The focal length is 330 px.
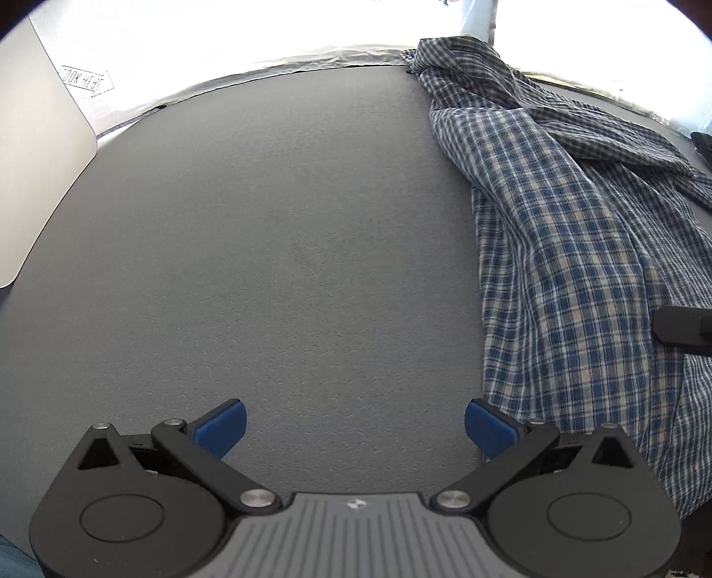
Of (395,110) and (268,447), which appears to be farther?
(395,110)

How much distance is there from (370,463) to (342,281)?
0.101m

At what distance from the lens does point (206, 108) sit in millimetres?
426

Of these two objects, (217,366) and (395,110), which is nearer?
(217,366)

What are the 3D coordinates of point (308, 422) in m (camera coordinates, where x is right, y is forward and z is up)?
(-0.020, 0.145, -0.049)

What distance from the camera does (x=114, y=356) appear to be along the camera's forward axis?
0.168 meters

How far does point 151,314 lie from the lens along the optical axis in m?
0.185

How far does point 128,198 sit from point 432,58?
0.403m

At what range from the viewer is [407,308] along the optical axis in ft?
0.580

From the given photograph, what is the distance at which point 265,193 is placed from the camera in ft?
0.811

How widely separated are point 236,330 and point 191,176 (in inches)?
8.07

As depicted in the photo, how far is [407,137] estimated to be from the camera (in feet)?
0.945

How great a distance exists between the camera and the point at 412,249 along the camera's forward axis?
0.659ft

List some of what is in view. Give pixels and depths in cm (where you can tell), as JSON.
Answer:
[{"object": "slab", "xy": [40, 168]}, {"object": "dark grey mat", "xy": [276, 249], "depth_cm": 20.8}]

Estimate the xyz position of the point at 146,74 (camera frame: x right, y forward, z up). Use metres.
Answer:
(-0.431, 0.455, 0.505)

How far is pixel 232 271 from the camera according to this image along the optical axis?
20.0cm

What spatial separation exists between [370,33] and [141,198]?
0.540 m

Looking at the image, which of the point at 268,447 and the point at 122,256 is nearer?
the point at 268,447
